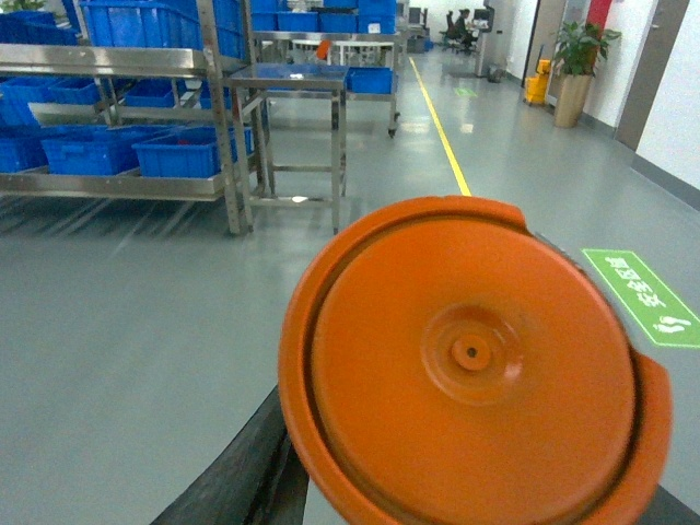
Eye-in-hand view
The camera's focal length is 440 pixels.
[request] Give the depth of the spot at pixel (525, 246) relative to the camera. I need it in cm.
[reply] Its depth is about 6.8 centimetres.
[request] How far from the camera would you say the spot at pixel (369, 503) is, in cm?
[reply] I'd estimate 6.7 centimetres.
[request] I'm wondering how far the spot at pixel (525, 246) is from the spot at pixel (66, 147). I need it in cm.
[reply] ~250.4 centimetres
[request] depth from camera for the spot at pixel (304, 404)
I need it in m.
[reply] Close to 0.069 metres.
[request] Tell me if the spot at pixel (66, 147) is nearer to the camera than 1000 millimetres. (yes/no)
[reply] no
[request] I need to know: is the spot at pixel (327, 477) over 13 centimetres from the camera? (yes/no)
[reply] no
